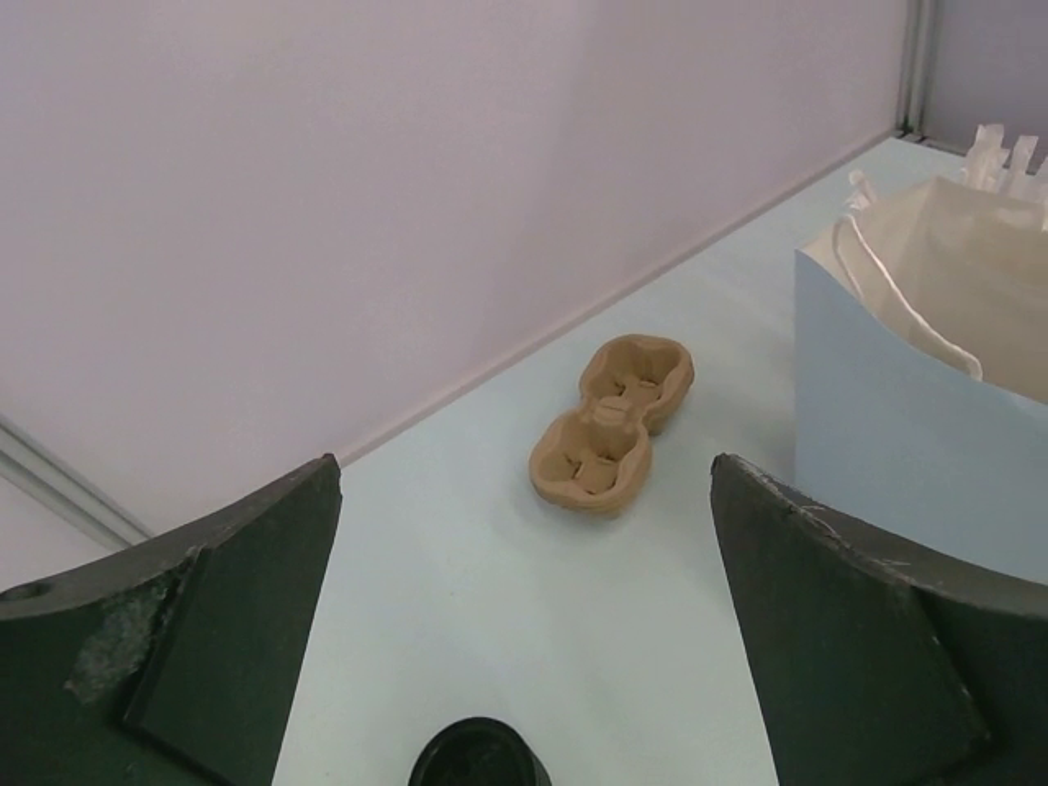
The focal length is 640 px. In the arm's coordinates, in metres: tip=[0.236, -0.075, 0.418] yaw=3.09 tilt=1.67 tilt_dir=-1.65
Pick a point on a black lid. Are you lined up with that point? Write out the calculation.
Black lid: pixel (478, 752)
Going straight down, the gripper lands: below the picture
Error right in the picture ≈ -0.145 m
Error up in the picture ≈ 0.050 m
Picture right, in the arm's axes = (cos(yaw), sin(yaw)) = (cos(3.09), sin(3.09)) = (-0.999, 0.052)
Picture up, in the arm's axes = (-sin(yaw), cos(yaw)) = (-0.052, -0.999)
Move = error right * picture right + error up * picture up = -0.145 * (-0.999, 0.052) + 0.050 * (-0.052, -0.999) = (0.142, -0.057) m
Goal = tip + move = (0.236, -0.075) + (0.142, -0.057) = (0.378, -0.132) m
Length of the move = sqrt(0.142^2 + (-0.057)^2) = 0.153 m
Lined up (within 0.02 m)? 0.153 >= 0.02, so no
